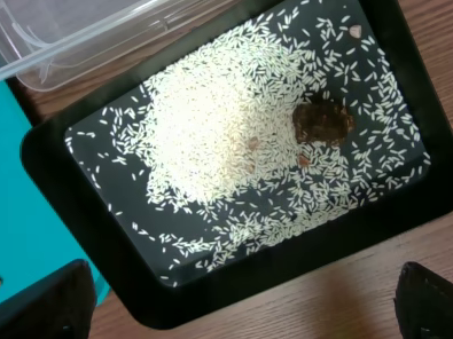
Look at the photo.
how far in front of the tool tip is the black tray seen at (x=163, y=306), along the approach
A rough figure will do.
I'd say 16 cm.
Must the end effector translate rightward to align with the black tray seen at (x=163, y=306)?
no
